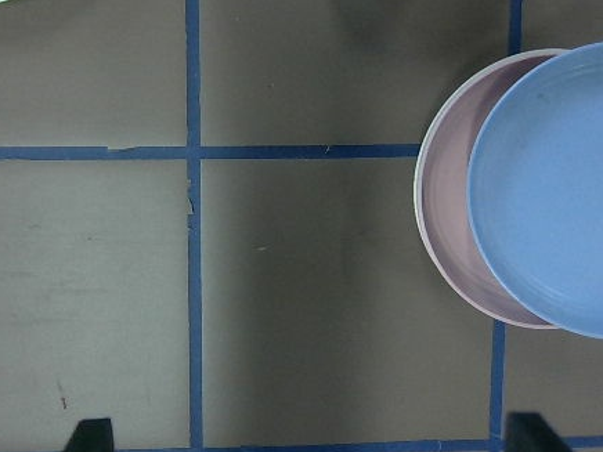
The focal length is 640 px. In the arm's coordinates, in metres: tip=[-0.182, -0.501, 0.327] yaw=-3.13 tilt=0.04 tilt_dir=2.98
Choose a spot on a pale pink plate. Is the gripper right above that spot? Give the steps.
Pale pink plate: pixel (440, 173)
Going straight down, the gripper lands at: (254, 225)
Offset right in the picture ≈ 0.140 m
Offset up in the picture ≈ 0.040 m
Picture right, in the arm's axes = (cos(yaw), sin(yaw)) = (cos(-3.13), sin(-3.13)) = (-1.000, -0.012)
Picture up, in the arm's axes = (-sin(yaw), cos(yaw)) = (0.012, -1.000)
Move = offset right * picture right + offset up * picture up = 0.140 * (-1.000, -0.012) + 0.040 * (0.012, -1.000) = (-0.140, -0.042) m
Target = tip + move = (-0.182, -0.501) + (-0.140, -0.042) = (-0.322, -0.543) m
Distance to move = sqrt((-0.140)^2 + (-0.042)^2) = 0.146 m
Lined up (within 0.02 m)? 0.146 >= 0.02, so no
